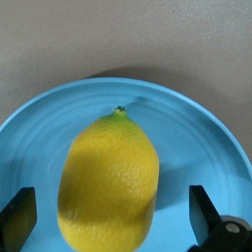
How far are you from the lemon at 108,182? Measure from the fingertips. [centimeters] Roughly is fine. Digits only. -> 3
